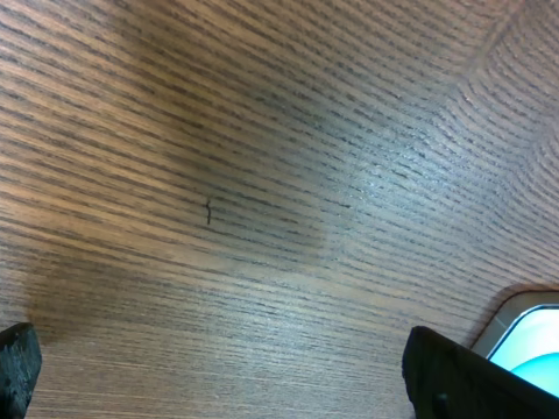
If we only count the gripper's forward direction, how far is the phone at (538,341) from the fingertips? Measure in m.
around 0.037 m

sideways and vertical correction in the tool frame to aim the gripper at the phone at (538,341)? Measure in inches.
4.8 in to the right and 1.4 in down

